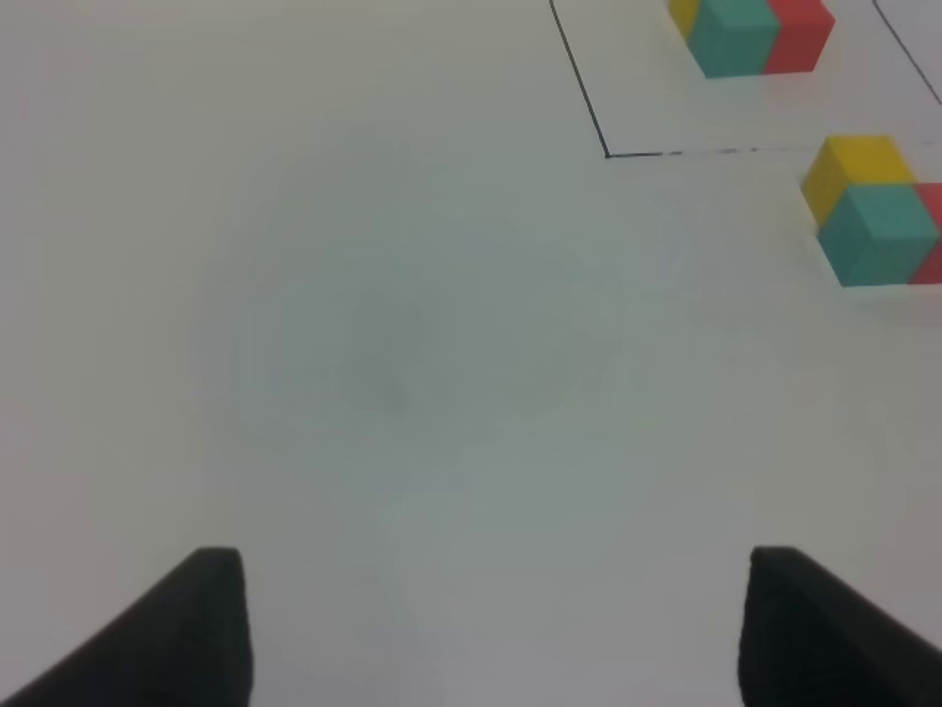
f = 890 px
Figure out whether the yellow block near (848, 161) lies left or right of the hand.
right
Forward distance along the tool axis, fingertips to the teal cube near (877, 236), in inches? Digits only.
13.5
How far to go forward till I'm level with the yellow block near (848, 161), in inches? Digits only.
15.3
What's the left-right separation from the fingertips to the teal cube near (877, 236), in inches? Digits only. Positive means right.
7.9
